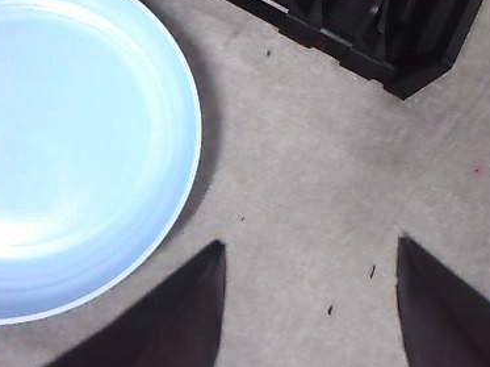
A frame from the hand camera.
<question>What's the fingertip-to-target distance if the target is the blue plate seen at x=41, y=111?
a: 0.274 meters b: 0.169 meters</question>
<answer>a</answer>
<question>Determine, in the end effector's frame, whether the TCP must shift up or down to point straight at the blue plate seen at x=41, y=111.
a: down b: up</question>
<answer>a</answer>
